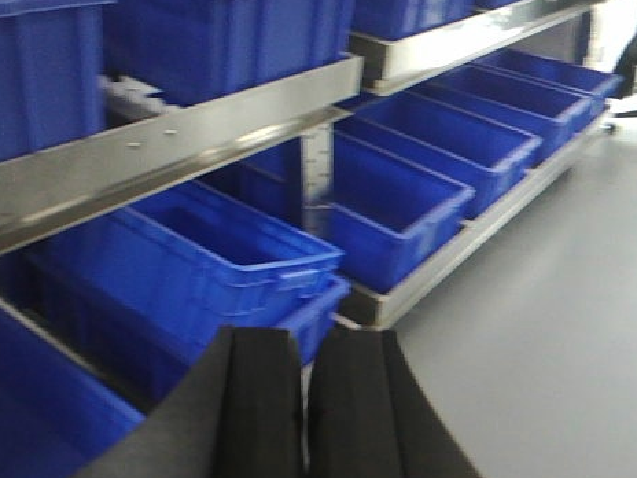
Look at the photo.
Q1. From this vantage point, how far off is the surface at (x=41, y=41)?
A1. around 63.3 cm

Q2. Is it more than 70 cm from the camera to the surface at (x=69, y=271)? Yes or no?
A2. yes

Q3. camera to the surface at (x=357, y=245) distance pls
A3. around 141.3 cm

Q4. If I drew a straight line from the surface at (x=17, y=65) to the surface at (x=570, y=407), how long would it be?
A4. around 118.8 cm

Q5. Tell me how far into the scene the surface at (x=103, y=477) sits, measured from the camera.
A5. around 7.7 cm

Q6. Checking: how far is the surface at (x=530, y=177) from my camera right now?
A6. around 187.9 cm

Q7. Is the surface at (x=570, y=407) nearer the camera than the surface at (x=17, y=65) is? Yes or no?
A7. no

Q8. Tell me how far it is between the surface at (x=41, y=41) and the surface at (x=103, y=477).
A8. around 64.1 cm

